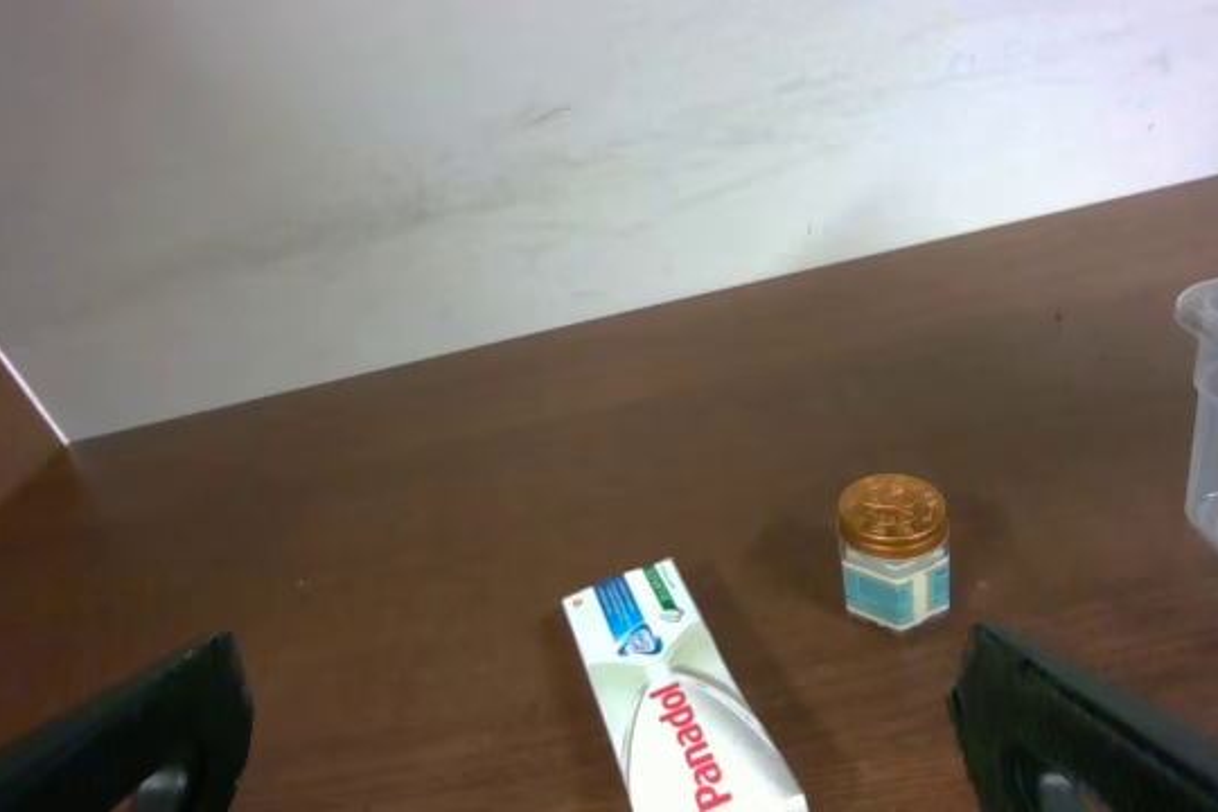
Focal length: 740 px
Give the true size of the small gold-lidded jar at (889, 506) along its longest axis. 0.059 meters
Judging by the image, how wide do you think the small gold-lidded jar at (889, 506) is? 0.039 meters
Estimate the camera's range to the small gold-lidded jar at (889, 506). 0.278 meters
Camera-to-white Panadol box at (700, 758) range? 0.234 meters
